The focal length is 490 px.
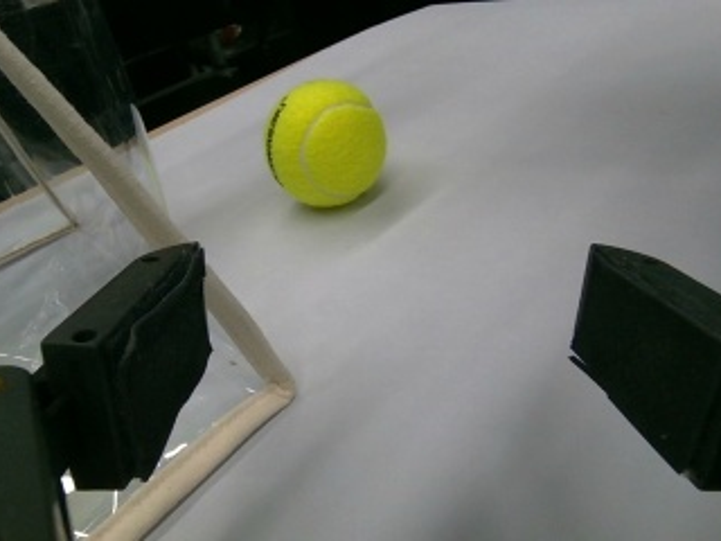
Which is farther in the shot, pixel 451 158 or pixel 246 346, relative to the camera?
pixel 451 158

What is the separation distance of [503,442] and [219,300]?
0.097 m

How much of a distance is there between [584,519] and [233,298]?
0.385 ft

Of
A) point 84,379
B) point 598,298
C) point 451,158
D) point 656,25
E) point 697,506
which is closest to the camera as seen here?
point 84,379

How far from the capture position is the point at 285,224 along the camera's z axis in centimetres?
27.7

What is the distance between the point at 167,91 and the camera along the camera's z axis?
5.614 ft

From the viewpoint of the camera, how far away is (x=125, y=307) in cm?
7.6

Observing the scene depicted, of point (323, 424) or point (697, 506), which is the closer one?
point (697, 506)

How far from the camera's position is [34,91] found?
10.1 centimetres

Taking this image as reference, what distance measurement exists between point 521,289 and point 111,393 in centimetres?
16.4

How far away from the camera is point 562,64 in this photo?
386 millimetres

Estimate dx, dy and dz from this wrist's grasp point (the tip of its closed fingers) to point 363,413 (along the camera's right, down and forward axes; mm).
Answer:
(-8, 47, 55)

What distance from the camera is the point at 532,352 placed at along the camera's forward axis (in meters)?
0.173

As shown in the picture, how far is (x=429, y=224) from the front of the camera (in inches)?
9.77

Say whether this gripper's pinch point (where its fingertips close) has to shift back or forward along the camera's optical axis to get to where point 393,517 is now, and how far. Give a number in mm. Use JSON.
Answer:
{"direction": "forward", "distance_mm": 26}

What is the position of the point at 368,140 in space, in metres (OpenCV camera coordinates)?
(0.004, -0.066, 0.250)

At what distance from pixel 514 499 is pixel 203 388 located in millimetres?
119

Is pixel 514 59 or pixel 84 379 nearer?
pixel 84 379

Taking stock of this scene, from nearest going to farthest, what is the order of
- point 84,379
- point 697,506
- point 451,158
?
point 84,379
point 697,506
point 451,158

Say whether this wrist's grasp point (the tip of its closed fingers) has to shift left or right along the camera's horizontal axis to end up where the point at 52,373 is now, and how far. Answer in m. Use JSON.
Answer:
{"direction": "left", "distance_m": 0.054}

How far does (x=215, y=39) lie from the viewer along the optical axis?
67.51 inches

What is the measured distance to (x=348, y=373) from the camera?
0.599 feet

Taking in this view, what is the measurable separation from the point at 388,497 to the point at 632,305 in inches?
3.67

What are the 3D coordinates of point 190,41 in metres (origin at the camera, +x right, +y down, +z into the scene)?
(-0.590, -0.793, 1.685)

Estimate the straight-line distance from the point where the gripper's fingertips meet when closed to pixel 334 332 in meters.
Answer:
0.095

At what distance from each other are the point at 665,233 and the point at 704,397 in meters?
0.165

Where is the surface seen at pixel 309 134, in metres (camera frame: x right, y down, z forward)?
(-0.025, -0.067, 0.239)
